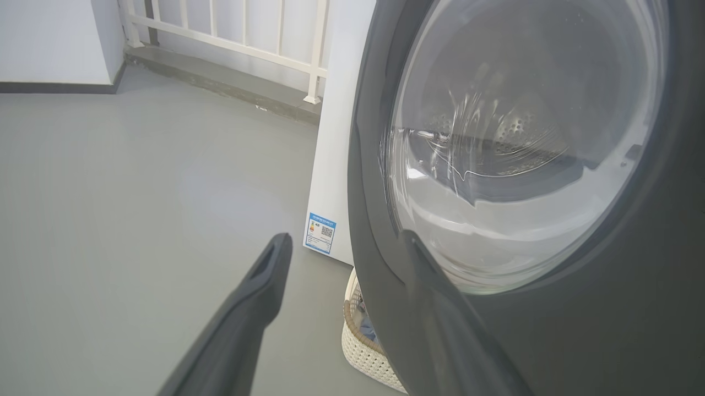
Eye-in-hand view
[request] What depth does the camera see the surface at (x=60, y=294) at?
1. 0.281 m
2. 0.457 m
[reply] 2. 0.457 m
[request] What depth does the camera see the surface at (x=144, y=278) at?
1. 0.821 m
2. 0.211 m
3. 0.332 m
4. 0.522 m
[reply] 4. 0.522 m
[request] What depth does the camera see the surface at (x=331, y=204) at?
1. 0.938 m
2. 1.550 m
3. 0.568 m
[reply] 3. 0.568 m
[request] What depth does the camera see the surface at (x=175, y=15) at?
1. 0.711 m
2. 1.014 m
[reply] 2. 1.014 m
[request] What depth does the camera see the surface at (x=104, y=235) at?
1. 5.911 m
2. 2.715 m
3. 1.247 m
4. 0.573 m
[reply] 4. 0.573 m
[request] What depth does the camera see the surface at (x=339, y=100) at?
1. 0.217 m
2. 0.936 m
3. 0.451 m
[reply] 3. 0.451 m
